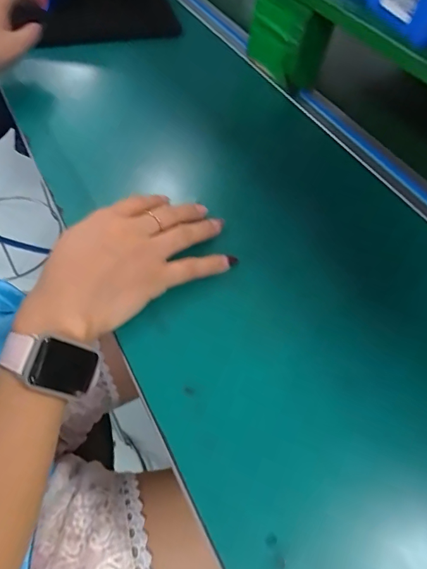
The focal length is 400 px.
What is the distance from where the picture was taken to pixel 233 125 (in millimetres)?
502

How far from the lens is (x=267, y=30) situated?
468mm

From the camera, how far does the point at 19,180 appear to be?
121.4cm

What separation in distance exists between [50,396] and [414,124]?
0.440 m

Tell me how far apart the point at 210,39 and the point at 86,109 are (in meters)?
0.242

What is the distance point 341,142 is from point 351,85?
0.071 metres

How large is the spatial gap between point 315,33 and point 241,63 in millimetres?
137

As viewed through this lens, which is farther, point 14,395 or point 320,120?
point 320,120

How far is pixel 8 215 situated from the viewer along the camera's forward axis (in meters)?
1.264

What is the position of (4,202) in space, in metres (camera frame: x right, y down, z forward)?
(-0.686, -0.270, 1.252)

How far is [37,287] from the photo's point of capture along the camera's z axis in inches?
10.45

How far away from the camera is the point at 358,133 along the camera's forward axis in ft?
1.443

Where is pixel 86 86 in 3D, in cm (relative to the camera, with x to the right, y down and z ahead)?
(-21.1, -32.8, 64.0)

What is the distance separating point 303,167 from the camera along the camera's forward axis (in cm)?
46.2

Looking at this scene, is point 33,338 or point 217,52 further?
point 217,52

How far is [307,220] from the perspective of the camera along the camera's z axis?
487 millimetres

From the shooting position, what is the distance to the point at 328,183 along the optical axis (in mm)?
445

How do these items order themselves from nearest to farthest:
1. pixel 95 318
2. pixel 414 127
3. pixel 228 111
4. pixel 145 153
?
pixel 95 318, pixel 414 127, pixel 228 111, pixel 145 153

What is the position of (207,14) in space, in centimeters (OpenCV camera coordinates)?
(-1.1, -38.9, 56.9)

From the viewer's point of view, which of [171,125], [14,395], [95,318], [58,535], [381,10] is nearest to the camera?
[14,395]

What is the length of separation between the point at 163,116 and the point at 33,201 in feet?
2.753

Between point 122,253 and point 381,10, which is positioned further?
point 381,10

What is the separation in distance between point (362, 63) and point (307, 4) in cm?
8.8
